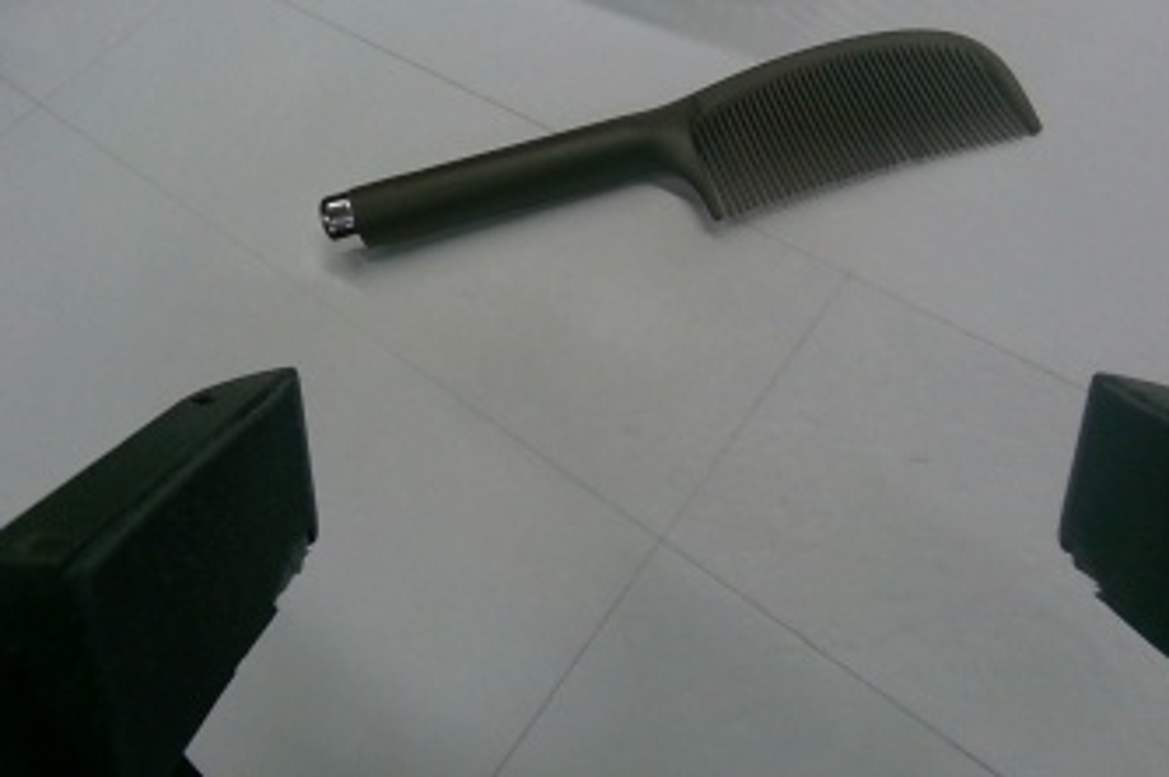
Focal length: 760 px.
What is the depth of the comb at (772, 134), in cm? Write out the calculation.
Real size ≈ 20.5 cm
Edge pixels: (383, 248), (1005, 67)
Apparent size = √((1005 - 383)² + (248 - 67)²) = 648 px
Distance from the camera = focal length × real size / apparent size = 760 × 20.5 / 648 = 24.0 cm
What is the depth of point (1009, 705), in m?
0.165
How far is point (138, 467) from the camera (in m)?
0.068
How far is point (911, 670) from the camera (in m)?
0.171
